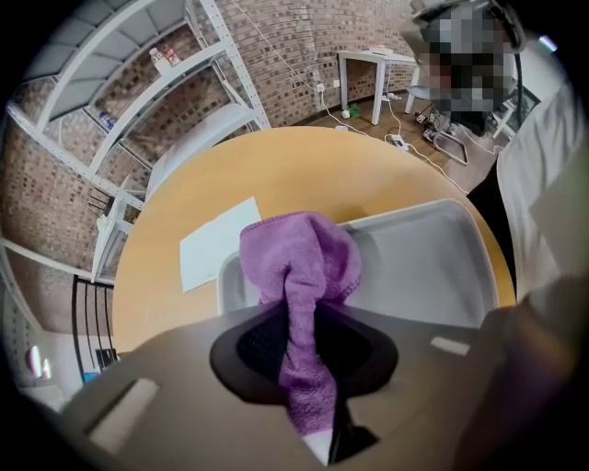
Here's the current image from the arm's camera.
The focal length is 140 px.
The estimated depth of the cloth @ column 299, row 268 from the camera is 91 mm.
The estimated depth of pixel column 300, row 105 from the camera is 1168 mm.
The estimated depth of pixel column 376, row 234 from the camera is 115 mm.
The estimated depth of pixel column 265, row 120 from the camera is 700 mm.
The estimated depth of pixel column 350, row 303 from the camera is 102 mm.
The estimated depth of pixel column 195, row 236 from the camera is 187 mm.
Pixel column 300, row 105 and the cloth @ column 299, row 268 sit about 1759 mm from each other.
